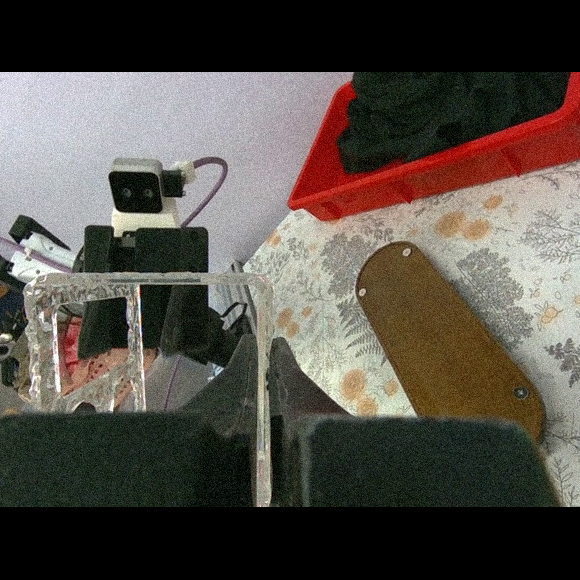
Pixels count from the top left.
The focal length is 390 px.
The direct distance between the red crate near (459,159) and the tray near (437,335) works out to 20 centimetres.
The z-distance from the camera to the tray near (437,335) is 41 centimetres.
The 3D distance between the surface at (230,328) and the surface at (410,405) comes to 42 centimetres.
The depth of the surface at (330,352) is 56 centimetres.
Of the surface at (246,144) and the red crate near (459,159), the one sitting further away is the surface at (246,144).
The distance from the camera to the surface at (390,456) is 3 centimetres.
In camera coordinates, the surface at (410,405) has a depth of 43 centimetres.
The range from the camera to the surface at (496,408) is 34 centimetres.
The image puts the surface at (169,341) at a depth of 26 centimetres.
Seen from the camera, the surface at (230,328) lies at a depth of 76 centimetres.
